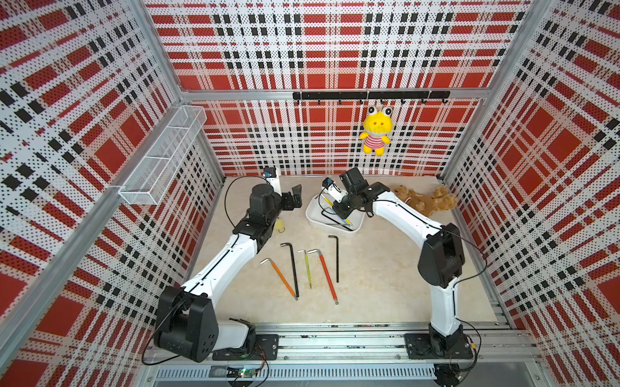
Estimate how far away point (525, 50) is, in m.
0.78
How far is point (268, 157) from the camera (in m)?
1.21
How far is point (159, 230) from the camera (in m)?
0.82
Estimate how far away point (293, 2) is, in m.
0.71
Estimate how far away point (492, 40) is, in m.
0.80
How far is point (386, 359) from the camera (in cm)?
74.0
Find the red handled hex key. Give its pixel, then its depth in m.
(326, 271), 0.910 m
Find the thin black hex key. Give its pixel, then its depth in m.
(337, 275), 0.904 m
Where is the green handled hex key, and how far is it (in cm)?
(299, 251), 97.0 cm
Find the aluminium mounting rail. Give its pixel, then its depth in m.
(307, 353), 0.742 m
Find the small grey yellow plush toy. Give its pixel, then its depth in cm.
(280, 225), 102.5 cm
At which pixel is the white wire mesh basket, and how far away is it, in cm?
(149, 180), 70.6 cm
